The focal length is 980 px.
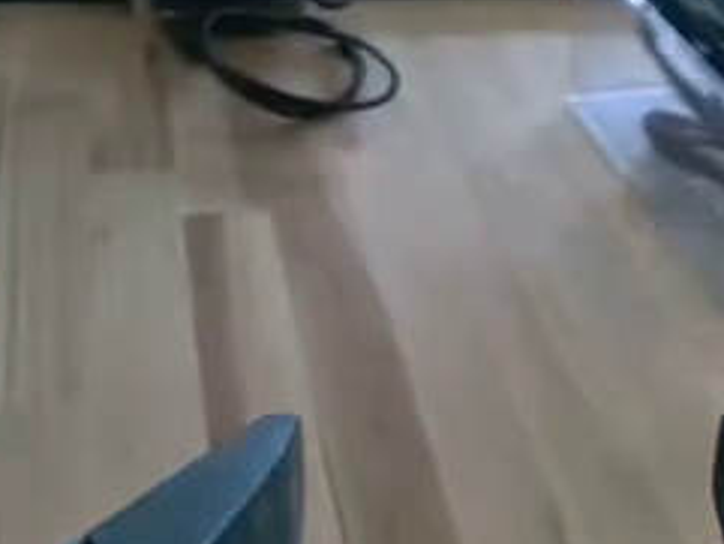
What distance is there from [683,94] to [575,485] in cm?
21.7

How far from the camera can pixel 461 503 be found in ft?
1.255

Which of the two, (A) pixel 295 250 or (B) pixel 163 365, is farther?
(A) pixel 295 250

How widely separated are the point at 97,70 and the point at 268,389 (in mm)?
268

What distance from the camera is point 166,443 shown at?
395mm

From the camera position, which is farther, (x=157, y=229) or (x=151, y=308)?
(x=157, y=229)

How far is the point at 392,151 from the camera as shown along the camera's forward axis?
1.812ft

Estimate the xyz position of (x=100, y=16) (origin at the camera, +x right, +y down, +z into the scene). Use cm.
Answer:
(-16.6, -16.3, 63.8)

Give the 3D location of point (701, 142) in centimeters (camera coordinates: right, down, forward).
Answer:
(17.4, -6.6, 48.8)

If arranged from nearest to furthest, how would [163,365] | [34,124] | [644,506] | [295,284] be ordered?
[644,506] → [163,365] → [295,284] → [34,124]

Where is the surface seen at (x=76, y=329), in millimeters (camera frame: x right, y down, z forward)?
(-124, 25, 437)

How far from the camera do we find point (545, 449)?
0.406m

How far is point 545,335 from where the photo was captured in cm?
45.4

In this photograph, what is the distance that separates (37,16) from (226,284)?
275mm

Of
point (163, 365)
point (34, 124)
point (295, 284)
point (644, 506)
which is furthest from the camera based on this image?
point (34, 124)

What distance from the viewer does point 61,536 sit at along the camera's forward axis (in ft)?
1.185

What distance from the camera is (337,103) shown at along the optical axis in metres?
0.570

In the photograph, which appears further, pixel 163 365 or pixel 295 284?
pixel 295 284

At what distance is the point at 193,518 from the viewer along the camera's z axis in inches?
3.07

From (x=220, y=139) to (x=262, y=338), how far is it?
15.3cm

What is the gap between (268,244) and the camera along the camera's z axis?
0.487 m

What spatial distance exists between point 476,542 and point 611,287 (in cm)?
16.9

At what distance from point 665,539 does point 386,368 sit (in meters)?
0.138
